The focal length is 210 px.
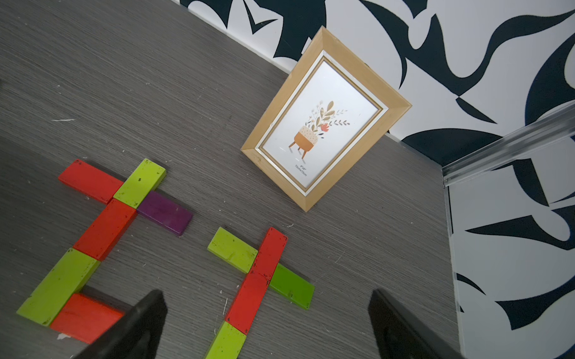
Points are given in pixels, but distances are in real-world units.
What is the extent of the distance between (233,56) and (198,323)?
44.7 cm

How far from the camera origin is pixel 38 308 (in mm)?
179

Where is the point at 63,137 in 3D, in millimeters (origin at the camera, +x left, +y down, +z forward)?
(297, -52, 257)

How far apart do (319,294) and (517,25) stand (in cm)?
49.2

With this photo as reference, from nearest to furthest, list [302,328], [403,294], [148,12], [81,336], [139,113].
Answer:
[81,336] → [302,328] → [139,113] → [403,294] → [148,12]

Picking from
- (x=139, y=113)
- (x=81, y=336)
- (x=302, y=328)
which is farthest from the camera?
(x=139, y=113)

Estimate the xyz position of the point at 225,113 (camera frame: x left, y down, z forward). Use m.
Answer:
(0.113, -0.109, 0.370)

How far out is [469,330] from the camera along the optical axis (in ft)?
1.34

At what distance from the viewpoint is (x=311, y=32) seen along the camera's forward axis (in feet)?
1.44

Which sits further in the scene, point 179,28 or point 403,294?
point 179,28

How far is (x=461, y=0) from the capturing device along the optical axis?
35.7cm

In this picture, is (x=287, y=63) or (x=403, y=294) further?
(x=287, y=63)

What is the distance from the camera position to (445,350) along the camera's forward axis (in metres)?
0.07

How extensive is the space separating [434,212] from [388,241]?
162 mm

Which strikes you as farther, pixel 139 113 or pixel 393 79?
pixel 393 79

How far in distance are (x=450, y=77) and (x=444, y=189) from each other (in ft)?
0.86

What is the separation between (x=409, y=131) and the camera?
0.54 meters

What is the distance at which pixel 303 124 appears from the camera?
1.004 feet

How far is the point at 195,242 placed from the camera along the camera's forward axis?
0.867 ft

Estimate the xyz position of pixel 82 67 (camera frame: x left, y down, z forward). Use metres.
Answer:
(0.322, -0.165, 0.306)

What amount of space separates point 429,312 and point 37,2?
2.668ft

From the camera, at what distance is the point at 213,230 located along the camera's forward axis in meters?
0.28

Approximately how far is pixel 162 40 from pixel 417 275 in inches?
24.23
